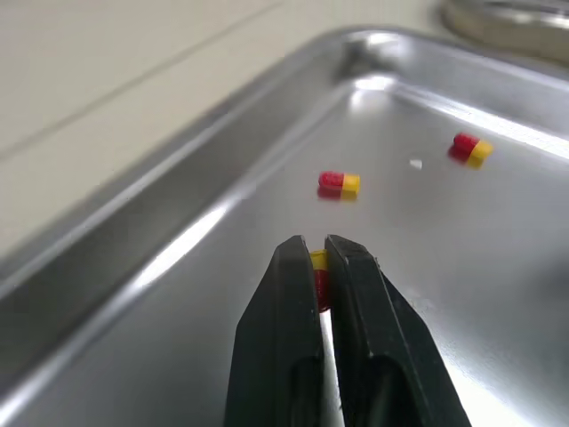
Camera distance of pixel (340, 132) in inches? The depth is 7.0 inches.
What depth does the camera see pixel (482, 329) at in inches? Looks like 4.4 inches.
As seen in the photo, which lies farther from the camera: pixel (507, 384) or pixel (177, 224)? My answer is pixel (177, 224).
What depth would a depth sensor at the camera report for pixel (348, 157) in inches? It's 6.5 inches away.
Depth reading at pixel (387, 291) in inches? Looks like 2.8 inches.
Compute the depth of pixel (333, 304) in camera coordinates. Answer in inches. About 3.3 inches.
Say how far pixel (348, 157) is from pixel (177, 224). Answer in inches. 3.3 inches
